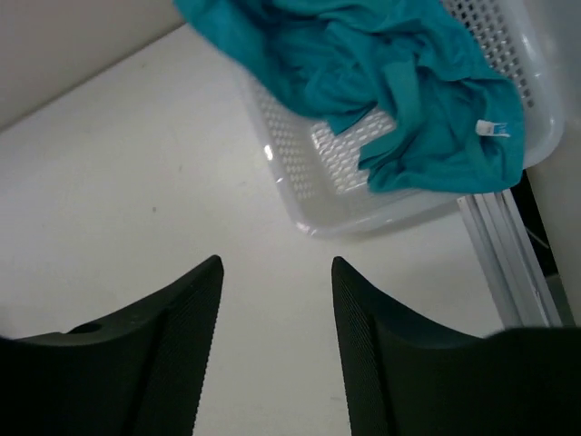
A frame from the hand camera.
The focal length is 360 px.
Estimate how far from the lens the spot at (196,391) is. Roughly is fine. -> Looks like 11 centimetres.
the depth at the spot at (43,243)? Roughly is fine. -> I'd estimate 57 centimetres.
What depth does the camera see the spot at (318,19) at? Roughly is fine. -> About 39 centimetres.
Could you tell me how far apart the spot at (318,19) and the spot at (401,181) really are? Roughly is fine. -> Roughly 21 centimetres in a straight line.
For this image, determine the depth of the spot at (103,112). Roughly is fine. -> Close to 52 centimetres.
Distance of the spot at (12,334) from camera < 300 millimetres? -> no
